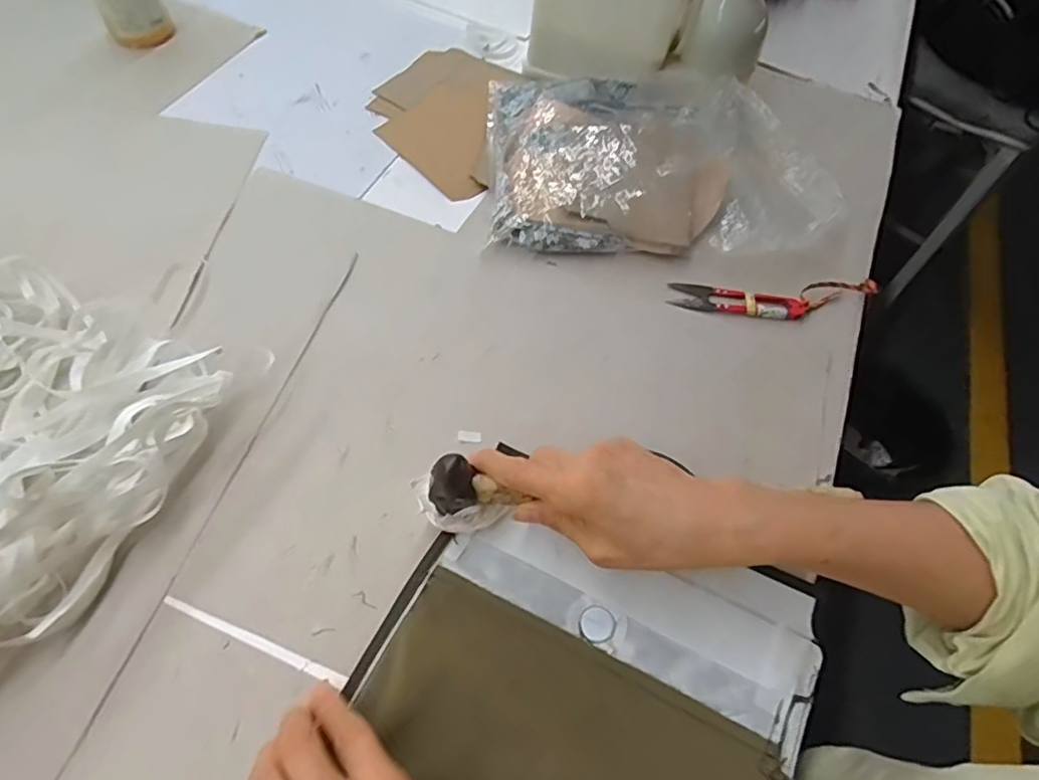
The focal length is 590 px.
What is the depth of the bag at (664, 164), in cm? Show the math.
Endpoints: (491, 191), (836, 182)
Real span ~ 34.0 cm
Span in pixels = sqrt((836 - 491)**2 + (191 - 182)**2) = 345 px
Depth = focal length * real span / span in pixels = 590 * 34.0 / 345 = 58.1 cm
